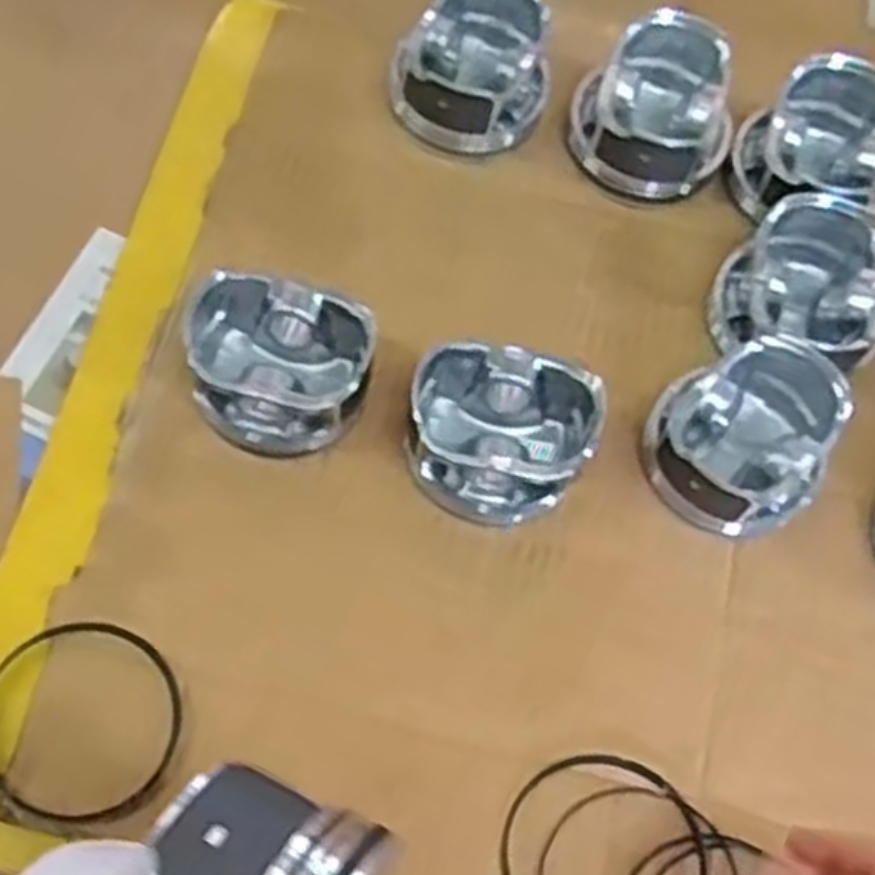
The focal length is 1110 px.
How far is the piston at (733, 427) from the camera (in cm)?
52.7
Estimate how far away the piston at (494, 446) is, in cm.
52.0
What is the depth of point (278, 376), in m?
0.502
